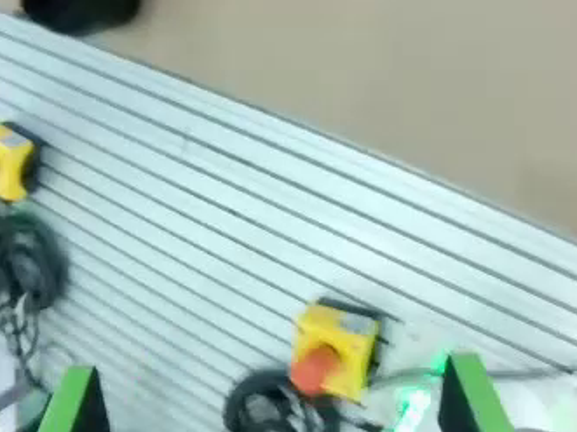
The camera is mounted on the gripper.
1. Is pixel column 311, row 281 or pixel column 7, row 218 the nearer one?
pixel column 311, row 281
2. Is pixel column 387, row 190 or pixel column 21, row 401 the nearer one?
pixel column 387, row 190
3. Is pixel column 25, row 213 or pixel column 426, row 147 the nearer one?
pixel column 426, row 147
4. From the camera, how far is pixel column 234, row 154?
25.8 inches
